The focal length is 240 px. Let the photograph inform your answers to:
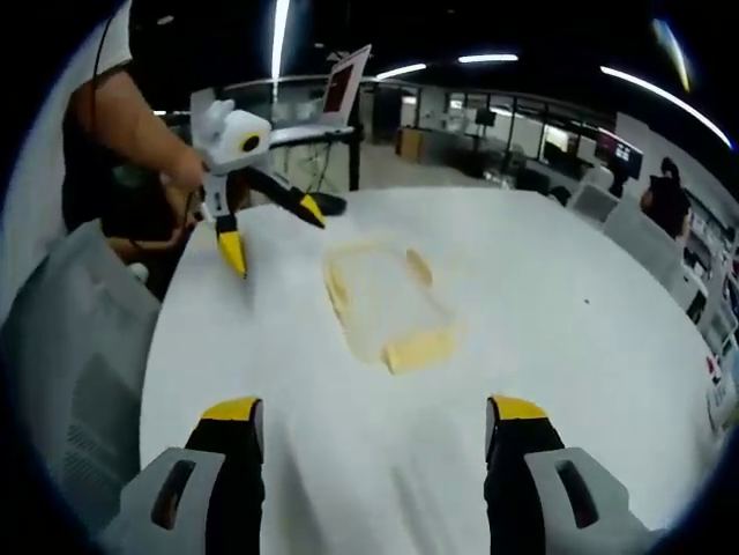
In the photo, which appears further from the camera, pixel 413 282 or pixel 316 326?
pixel 413 282

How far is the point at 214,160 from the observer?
20.2 centimetres

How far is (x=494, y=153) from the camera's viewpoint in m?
4.207

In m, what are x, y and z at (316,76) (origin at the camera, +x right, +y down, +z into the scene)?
(-1.284, -4.753, 3.993)

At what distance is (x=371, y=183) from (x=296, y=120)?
3264 mm

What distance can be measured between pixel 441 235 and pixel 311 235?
22.2 centimetres

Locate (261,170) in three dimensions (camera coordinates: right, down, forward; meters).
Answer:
(-0.143, -0.146, 0.267)

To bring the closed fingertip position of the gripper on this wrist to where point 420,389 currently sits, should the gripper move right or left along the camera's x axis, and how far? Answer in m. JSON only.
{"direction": "right", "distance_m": 0.029}

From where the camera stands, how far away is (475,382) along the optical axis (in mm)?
192

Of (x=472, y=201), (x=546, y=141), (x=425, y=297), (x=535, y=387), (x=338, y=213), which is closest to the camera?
(x=535, y=387)

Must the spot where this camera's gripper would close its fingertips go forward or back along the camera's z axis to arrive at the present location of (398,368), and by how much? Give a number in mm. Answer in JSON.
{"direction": "forward", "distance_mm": 75}

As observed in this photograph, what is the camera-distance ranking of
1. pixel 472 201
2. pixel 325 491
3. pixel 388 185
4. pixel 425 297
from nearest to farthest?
pixel 325 491 < pixel 425 297 < pixel 472 201 < pixel 388 185

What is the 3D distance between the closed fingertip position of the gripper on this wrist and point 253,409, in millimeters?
75

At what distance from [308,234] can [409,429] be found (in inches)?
12.91

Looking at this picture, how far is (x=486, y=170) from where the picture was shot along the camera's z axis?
14.118ft

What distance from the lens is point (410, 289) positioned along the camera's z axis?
0.287 metres

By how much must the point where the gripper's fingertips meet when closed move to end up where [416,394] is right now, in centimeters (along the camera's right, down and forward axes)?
(2.4, 3.5, 5.7)

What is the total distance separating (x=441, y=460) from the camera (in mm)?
139

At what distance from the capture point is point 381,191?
58.2 centimetres

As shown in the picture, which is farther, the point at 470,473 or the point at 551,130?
the point at 551,130

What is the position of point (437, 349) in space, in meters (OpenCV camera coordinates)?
(0.060, 0.062, 0.219)

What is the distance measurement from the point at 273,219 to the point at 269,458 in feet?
1.359

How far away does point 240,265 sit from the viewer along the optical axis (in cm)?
22.3

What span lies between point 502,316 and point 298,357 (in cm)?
22.8

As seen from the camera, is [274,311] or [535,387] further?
[274,311]

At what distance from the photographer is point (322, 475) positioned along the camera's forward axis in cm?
12.8

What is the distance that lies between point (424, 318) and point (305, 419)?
15.4 centimetres
